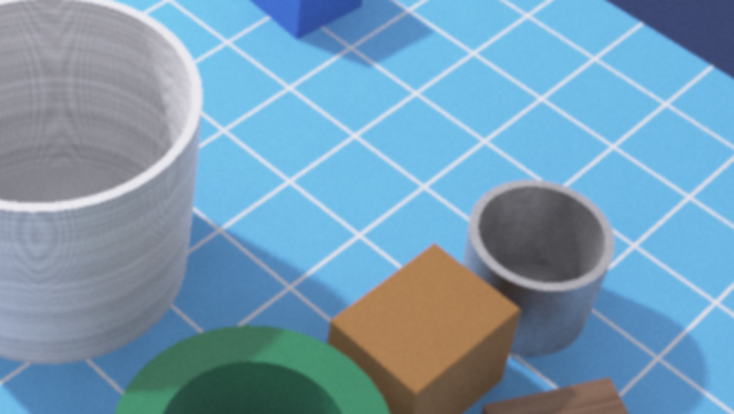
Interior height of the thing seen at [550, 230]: 4.5cm
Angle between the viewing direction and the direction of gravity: 42°
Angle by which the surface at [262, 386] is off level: 90°
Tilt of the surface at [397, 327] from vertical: 90°
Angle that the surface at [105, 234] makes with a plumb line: 2°
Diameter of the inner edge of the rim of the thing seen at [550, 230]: 5.7cm
